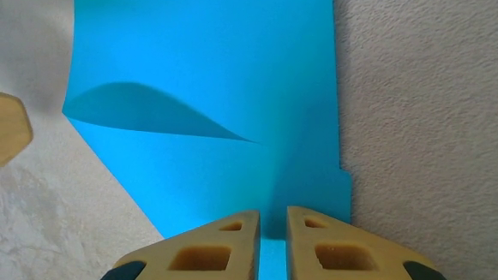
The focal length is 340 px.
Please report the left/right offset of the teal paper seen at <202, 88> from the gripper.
left by 0.8 inches
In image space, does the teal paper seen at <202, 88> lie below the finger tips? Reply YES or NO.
NO
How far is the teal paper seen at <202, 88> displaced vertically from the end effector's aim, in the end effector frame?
up by 1.3 inches
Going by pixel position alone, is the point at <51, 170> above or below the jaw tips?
above
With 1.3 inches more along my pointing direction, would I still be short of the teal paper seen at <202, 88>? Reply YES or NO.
NO
